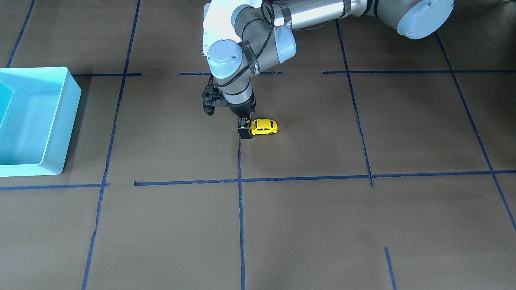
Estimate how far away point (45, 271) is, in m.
0.714
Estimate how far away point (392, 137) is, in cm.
91.7
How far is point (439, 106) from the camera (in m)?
0.974
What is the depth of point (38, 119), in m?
0.881
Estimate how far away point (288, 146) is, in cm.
88.6
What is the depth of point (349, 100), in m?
0.971
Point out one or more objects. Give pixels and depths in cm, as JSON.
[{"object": "teal plastic bin", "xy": [39, 106], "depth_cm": 90.1}]
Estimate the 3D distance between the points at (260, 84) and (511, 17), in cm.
114.2
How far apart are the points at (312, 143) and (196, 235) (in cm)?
44.5
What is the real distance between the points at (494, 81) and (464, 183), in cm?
46.3
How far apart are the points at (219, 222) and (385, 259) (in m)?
0.465
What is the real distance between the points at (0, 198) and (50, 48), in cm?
55.0
